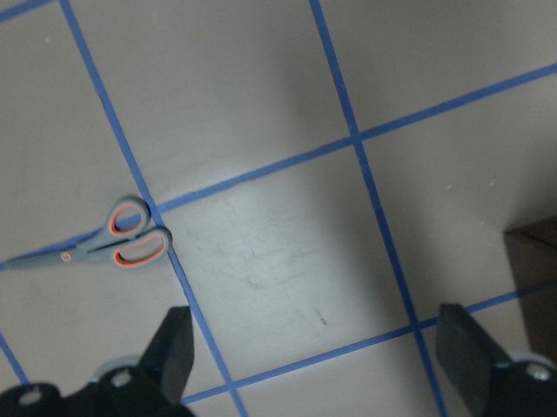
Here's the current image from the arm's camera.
1. Find the depth of the spot at (x=155, y=256).
Options: 0.766 metres | 0.453 metres
0.453 metres
2. What is the depth value of the spot at (x=432, y=155)?
Options: 0.439 metres | 0.257 metres
0.439 metres
3. Depth estimate for the spot at (x=226, y=127), please.
Options: 0.213 metres | 0.105 metres | 0.431 metres
0.431 metres
4. Determine the distance from the spot at (x=214, y=97) to the spot at (x=432, y=155).
Options: 0.059 metres | 0.120 metres | 0.244 metres
0.244 metres
5. Which is closer to where the photo was taken from, the spot at (x=377, y=165) or the spot at (x=460, y=370)?
Options: the spot at (x=460, y=370) | the spot at (x=377, y=165)
the spot at (x=460, y=370)
6. What's the distance to the spot at (x=214, y=63) from the camera position?
Options: 0.163 metres | 0.262 metres | 0.421 metres | 0.677 metres
0.421 metres
7. camera to the spot at (x=214, y=97) distance pls
Options: 0.743 metres | 0.426 metres | 0.245 metres
0.426 metres
8. If you stretched a string from the spot at (x=214, y=63) straight to the spot at (x=460, y=370), how long would it be?
Options: 0.082 metres | 0.829 metres | 0.384 metres | 0.178 metres
0.384 metres
